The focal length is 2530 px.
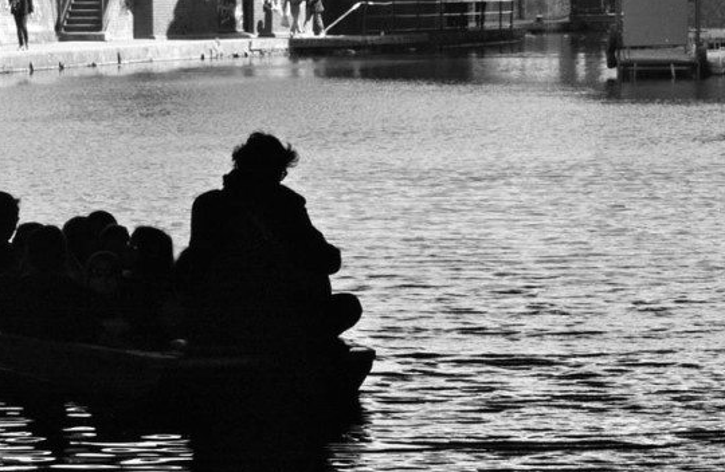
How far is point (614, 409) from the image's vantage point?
1105 centimetres

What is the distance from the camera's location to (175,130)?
3115cm

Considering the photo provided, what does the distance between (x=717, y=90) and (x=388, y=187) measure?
20661 mm

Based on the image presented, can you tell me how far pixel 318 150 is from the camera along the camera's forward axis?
1096 inches

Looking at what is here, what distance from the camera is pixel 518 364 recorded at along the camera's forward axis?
12.4m

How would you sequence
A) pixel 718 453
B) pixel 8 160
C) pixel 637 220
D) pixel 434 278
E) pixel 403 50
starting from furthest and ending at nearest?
pixel 403 50 → pixel 8 160 → pixel 637 220 → pixel 434 278 → pixel 718 453

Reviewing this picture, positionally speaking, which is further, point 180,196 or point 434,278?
point 180,196

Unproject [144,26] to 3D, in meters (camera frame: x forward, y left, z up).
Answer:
(71.43, 6.17, 5.95)

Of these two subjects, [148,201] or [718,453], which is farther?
[148,201]

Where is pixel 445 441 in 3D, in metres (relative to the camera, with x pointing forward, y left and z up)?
(10.25, -0.33, -0.83)

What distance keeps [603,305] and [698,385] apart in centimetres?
288

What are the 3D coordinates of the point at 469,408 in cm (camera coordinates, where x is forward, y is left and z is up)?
(1110, -47, -76)

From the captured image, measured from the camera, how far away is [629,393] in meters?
11.5

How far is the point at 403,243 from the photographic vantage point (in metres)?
18.1

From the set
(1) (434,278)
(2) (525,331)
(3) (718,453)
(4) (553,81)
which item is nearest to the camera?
(3) (718,453)

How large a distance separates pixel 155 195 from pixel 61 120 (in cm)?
1172

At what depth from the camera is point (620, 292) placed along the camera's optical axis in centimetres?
1513

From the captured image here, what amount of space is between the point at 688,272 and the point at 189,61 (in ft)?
146

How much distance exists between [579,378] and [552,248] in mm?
5762

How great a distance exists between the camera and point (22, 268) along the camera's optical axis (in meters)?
12.0

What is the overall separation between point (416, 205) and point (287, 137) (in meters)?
9.57

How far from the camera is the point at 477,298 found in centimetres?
1493

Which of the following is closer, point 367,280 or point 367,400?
point 367,400
